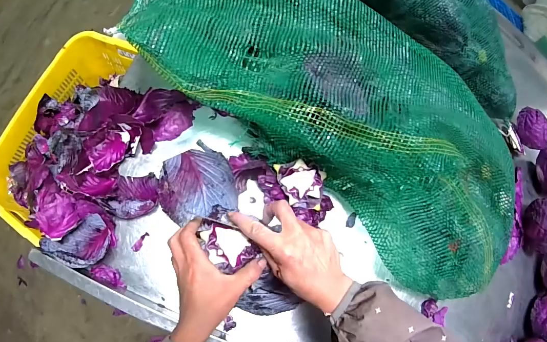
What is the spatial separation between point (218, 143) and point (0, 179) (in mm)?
733

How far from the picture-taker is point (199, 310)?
0.300 metres

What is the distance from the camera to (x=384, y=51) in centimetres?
43.4

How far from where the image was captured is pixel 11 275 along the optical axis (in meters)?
1.010

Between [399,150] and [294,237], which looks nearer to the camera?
[294,237]

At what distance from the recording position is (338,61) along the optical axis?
1.401 feet

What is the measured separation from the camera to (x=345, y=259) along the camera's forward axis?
0.470 metres

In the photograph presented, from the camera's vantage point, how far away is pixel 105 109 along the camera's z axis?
1.602 ft

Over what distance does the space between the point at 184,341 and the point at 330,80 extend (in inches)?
14.69

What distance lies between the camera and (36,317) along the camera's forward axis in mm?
968

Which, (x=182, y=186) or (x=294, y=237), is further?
(x=182, y=186)

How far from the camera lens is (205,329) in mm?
294

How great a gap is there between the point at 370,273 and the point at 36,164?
913mm

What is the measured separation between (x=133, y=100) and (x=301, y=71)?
0.270 m

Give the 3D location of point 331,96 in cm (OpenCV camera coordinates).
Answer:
(7.9, -9.8, 40.2)

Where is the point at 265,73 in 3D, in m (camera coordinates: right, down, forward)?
(-0.006, -0.133, 0.417)

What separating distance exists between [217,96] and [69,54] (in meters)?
0.667

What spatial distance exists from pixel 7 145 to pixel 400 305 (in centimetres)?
98.1

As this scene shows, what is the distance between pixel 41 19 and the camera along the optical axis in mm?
1380

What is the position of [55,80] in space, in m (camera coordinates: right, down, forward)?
(-0.621, -0.310, 0.755)
